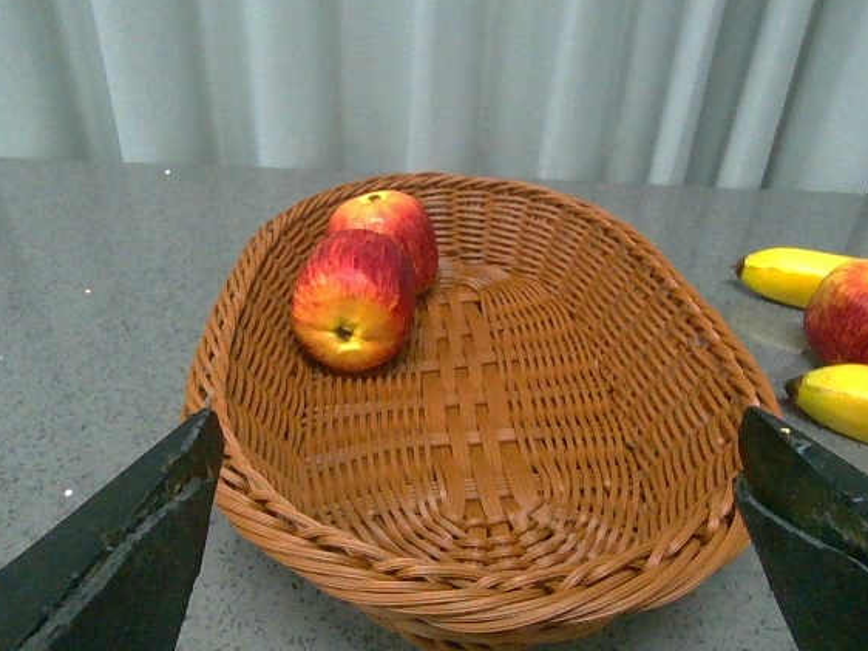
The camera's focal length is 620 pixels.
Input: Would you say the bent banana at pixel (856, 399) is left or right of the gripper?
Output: Right.
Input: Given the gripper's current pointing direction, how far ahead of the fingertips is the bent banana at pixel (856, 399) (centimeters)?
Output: 16.6 cm.
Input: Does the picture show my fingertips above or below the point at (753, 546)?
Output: Above.
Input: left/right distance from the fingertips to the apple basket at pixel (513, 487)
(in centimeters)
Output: Right by 3.5 cm.
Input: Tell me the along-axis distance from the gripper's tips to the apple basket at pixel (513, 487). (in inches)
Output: 4.4 in.
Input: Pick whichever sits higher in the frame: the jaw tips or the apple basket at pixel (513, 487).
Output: The jaw tips.
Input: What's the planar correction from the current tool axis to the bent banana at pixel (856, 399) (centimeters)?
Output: Right by 21.9 cm, down by 13.8 cm.
